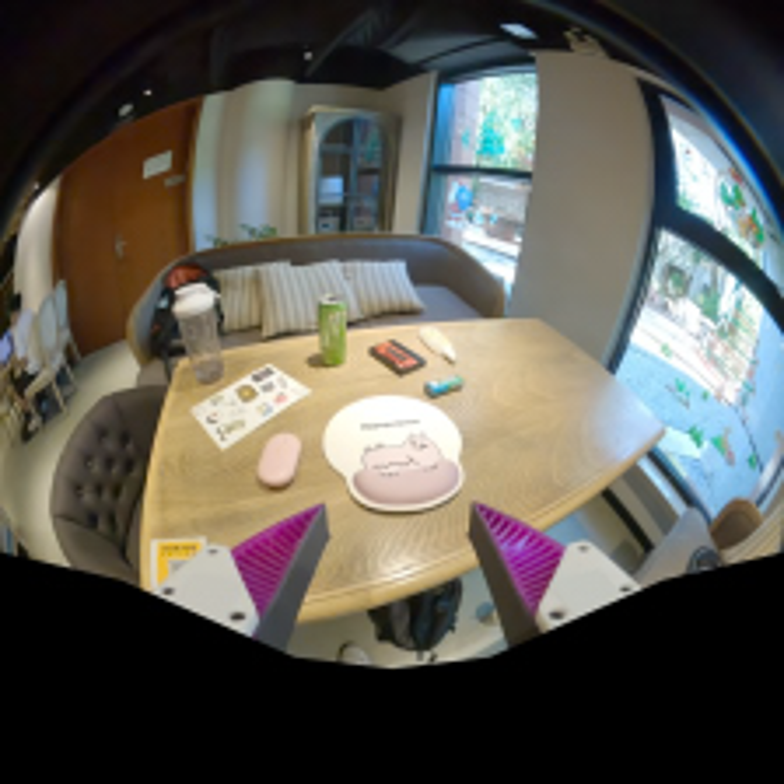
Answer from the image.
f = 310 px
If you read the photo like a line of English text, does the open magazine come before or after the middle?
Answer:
before
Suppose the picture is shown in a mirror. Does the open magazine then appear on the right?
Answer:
yes
